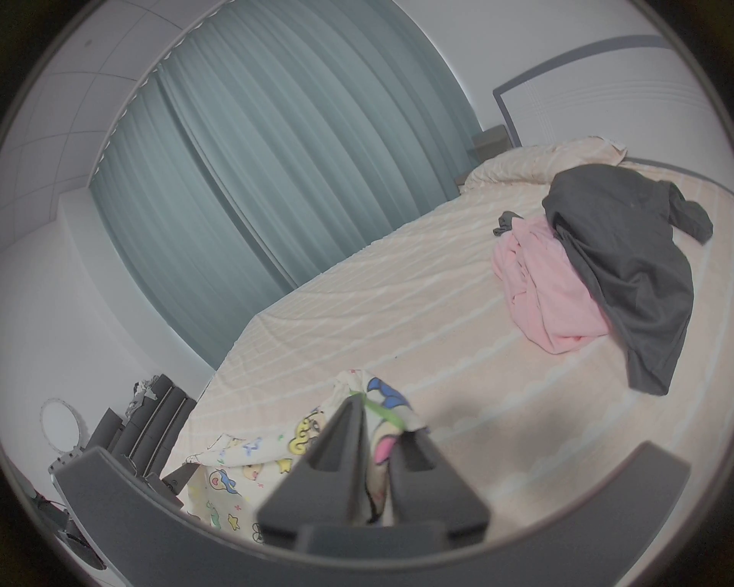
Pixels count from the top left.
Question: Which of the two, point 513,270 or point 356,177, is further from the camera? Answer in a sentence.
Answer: Depth comparison of point 513,270 and point 356,177: the farther is point 356,177.

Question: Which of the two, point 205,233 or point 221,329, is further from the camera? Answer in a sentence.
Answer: Depth comparison of point 205,233 and point 221,329: the farther is point 221,329.

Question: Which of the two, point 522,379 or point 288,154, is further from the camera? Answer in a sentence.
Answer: Depth comparison of point 522,379 and point 288,154: the farther is point 288,154.

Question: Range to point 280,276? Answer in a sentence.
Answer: Judging by eye, point 280,276 is 138.9 cm from the camera.

